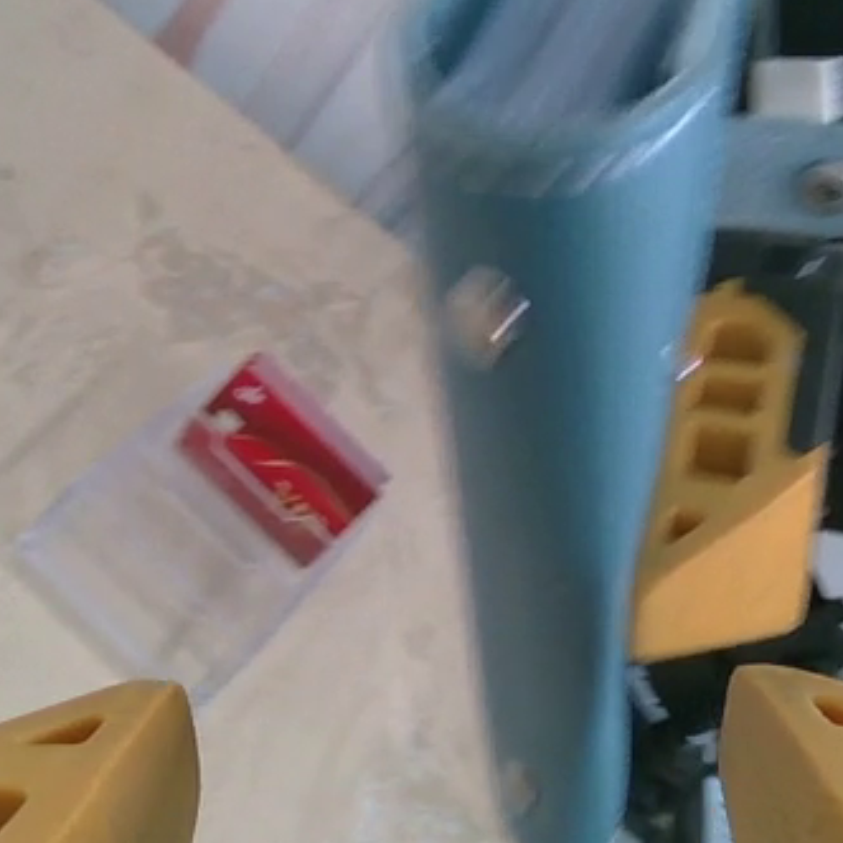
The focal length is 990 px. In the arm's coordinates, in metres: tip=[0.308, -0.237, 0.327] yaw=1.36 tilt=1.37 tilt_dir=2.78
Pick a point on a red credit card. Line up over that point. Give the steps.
Red credit card: pixel (288, 468)
Where the gripper would land: below the image
Gap right in the image ≈ 0.082 m
Gap up in the image ≈ 0.265 m
Image right, in the arm's axes = (cos(yaw), sin(yaw)) = (cos(1.36), sin(1.36)) = (0.209, 0.978)
Image up, in the arm's axes = (-sin(yaw), cos(yaw)) = (-0.978, 0.209)
Move = gap right × image right + gap up × image up = 0.082 × (0.209, 0.978) + 0.265 × (-0.978, 0.209) = (-0.242, 0.136) m
Goal = tip + move = (0.308, -0.237) + (-0.242, 0.136) = (0.066, -0.101) m
Length of the move = √((-0.242)² + 0.136²) = 0.278 m
Lined up to begin with (within 0.02 m)? 0.278 ≥ 0.02, so no
